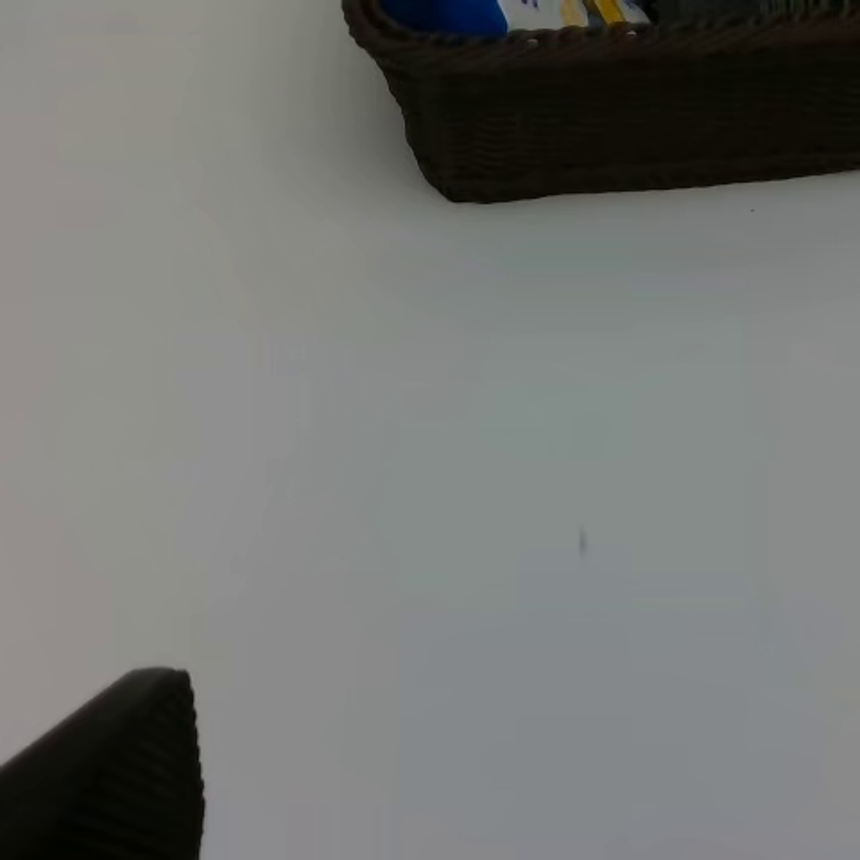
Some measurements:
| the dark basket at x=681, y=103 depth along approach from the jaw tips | 39.2cm |
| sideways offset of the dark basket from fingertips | 6.7cm to the right |
